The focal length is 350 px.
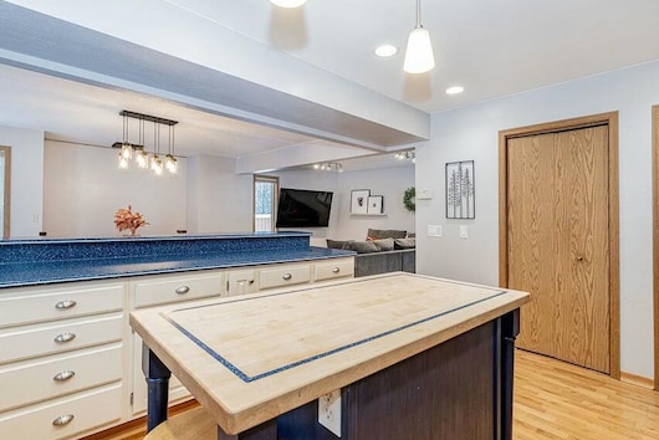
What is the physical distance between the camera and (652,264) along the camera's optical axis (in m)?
2.71

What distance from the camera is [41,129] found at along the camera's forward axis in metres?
4.32

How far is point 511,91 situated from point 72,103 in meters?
4.19

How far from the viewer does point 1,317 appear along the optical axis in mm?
1591

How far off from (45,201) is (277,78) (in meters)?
4.71

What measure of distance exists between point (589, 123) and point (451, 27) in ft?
5.33

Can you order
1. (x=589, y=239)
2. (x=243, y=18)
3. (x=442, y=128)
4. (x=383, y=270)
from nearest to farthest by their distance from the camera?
(x=243, y=18) → (x=589, y=239) → (x=442, y=128) → (x=383, y=270)

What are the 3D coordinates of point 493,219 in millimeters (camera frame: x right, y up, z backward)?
(1549, 8, -3454)

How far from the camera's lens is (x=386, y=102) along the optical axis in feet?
10.8

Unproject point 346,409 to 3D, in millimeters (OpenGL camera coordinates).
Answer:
(40, -484, -905)

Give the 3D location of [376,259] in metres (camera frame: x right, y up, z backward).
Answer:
(0.60, -0.52, -4.69)

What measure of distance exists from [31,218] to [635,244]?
6287mm

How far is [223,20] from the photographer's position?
1987 millimetres

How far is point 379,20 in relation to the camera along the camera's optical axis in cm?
205

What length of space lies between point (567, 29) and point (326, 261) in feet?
7.71

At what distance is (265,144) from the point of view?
17.9ft

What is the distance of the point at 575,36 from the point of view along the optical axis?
231cm

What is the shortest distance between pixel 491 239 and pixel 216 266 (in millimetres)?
2570

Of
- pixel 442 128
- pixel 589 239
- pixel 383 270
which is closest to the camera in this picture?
pixel 589 239

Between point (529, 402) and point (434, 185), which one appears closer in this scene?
point (529, 402)

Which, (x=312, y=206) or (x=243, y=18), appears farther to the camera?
(x=312, y=206)

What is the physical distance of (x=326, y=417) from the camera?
946mm
